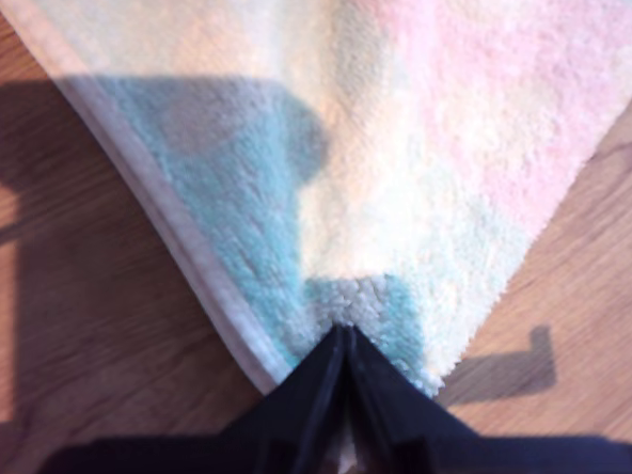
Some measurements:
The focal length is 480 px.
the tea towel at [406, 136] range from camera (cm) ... 12.7
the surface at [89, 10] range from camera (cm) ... 11.6
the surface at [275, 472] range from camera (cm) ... 6.1
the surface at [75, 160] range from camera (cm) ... 11.5
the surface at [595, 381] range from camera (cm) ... 13.7
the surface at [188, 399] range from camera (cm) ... 11.7
